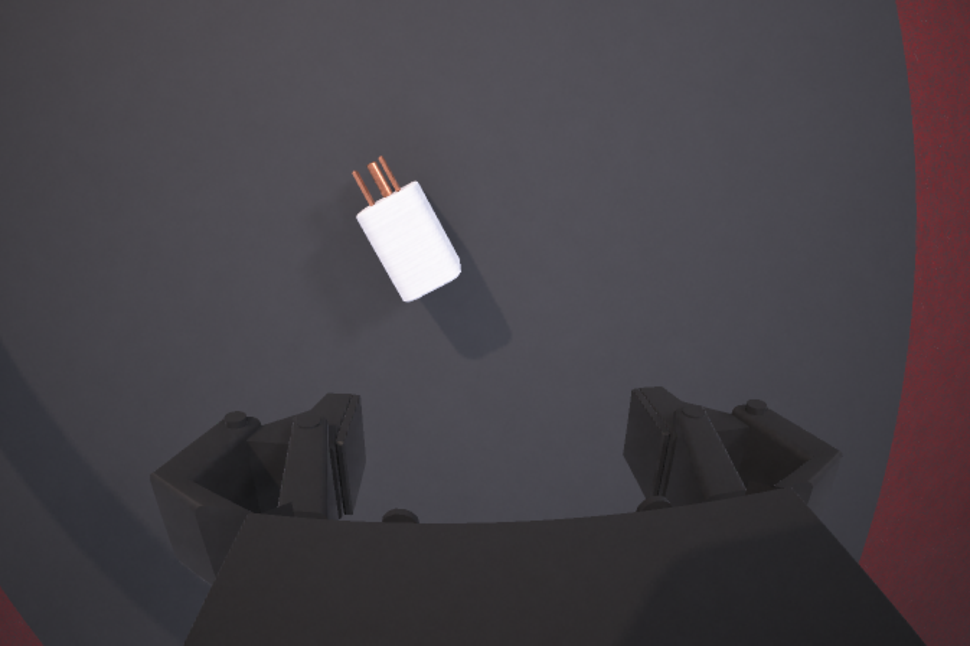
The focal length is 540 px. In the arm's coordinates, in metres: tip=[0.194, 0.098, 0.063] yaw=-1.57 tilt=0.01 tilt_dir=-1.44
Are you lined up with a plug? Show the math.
Plug: at (407, 235)
Going straight down, the gripper lands at: (469, 275)
Gap right in the picture ≈ -0.027 m
Gap up in the picture ≈ 0.026 m
Picture right, in the arm's axes = (cos(yaw), sin(yaw)) = (cos(-1.57), sin(-1.57)) = (0.001, -1.000)
Picture up, in the arm's axes = (-sin(yaw), cos(yaw)) = (1.000, 0.001)
Move = gap right * picture right + gap up * picture up = -0.027 * (0.001, -1.000) + 0.026 * (1.000, 0.001) = (0.026, 0.027) m
New position = tip + move = (0.194, 0.098) + (0.026, 0.027) = (0.220, 0.125) m
Length of the move = sqrt(0.026^2 + 0.027^2) = 0.037 m
Lined up (within 0.02 m)? 0.037 >= 0.02, so no
